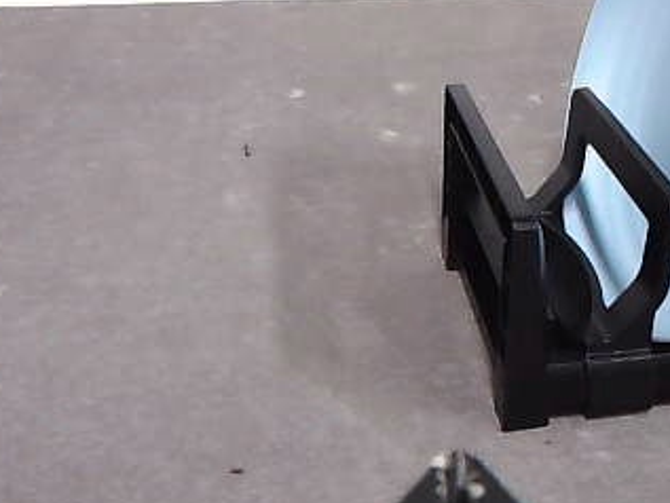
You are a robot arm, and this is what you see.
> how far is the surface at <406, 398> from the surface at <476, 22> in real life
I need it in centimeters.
About 42.5 centimeters.
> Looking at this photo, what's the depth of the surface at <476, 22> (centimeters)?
About 69.0 centimeters.
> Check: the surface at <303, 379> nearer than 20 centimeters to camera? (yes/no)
No.
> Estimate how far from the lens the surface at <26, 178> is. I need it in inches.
About 19.5 inches.
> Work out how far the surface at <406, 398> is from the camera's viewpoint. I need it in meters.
About 0.332 meters.
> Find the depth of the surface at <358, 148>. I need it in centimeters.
About 51.4 centimeters.
